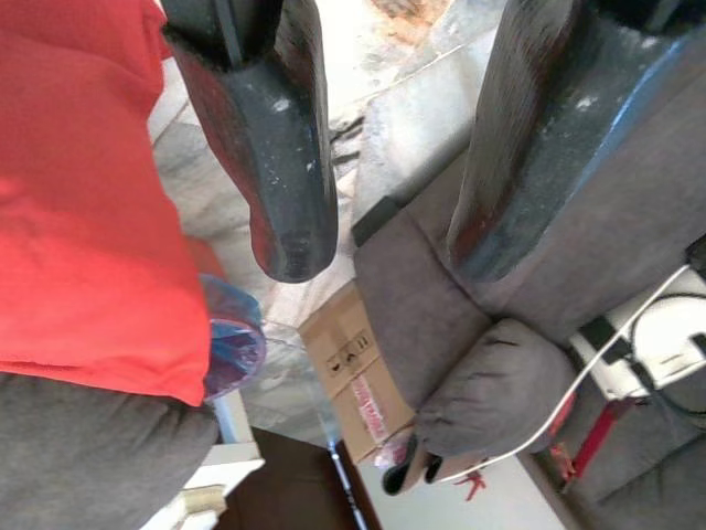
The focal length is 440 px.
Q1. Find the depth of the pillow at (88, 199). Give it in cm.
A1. about 34 centimeters

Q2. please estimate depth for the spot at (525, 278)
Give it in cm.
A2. about 77 centimeters

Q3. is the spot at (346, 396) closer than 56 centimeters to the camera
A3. no

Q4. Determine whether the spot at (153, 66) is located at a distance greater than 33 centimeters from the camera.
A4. yes

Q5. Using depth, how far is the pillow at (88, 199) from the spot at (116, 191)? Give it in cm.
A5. about 4 centimeters

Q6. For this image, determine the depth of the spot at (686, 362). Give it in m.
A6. about 0.86 meters

